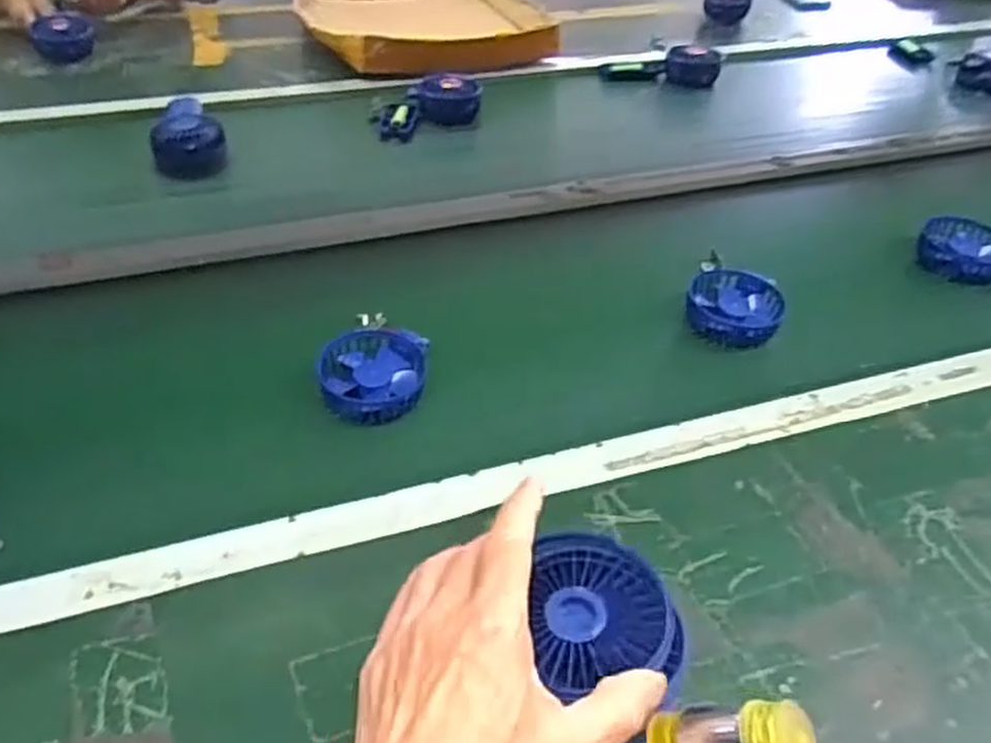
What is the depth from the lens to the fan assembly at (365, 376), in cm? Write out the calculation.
Opposite edges: (317, 376), (426, 376)
Physical size across the view ≈ 9.1 cm
Size in the image = 426 - 317 = 109 px
Focal length ≈ 810 px
Depth = focal length · physical size / size in the image = 810 · 9.1 / 109 = 67.6 cm
